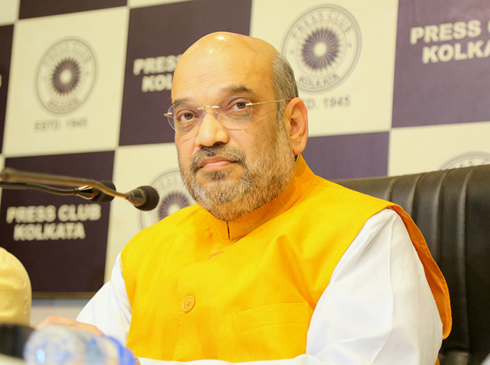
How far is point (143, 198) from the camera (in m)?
1.613
